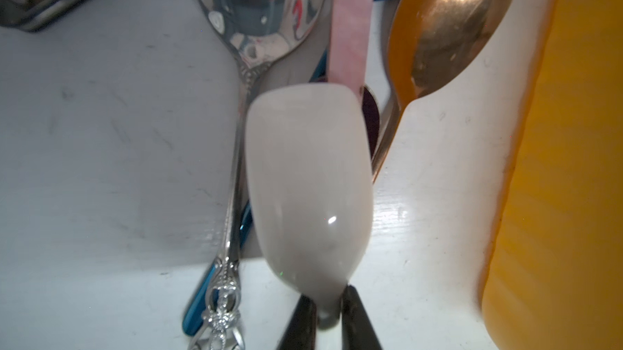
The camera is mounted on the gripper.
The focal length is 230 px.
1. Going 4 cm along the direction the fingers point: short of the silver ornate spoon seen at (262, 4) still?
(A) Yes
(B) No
(B)
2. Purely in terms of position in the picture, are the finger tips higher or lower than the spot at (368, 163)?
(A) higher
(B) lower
(B)
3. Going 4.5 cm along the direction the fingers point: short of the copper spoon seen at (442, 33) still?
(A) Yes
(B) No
(B)
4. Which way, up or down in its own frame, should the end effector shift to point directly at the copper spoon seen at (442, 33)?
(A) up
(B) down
(A)
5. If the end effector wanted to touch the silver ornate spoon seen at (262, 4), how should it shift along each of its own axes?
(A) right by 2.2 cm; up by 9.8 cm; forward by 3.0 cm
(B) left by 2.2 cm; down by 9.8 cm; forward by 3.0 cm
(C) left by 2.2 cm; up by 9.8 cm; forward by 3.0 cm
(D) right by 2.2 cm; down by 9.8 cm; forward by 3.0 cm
(C)
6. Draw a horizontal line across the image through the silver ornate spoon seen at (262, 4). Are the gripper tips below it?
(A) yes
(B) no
(A)
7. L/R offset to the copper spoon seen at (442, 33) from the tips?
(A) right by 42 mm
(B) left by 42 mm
(A)
